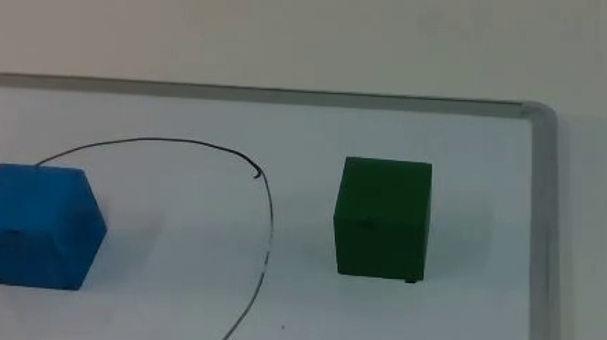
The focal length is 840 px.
Query: To keep a tool well away from the green cube at (384, 200), on which side of the blue cube at (35, 228) should it wait, left or right in the image? Format: JSON
Result: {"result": "left"}
Query: Trimming the picture from its right side, which would disappear sooner: the blue cube at (35, 228) or the green cube at (384, 200)? Format: JSON
Result: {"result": "the green cube"}
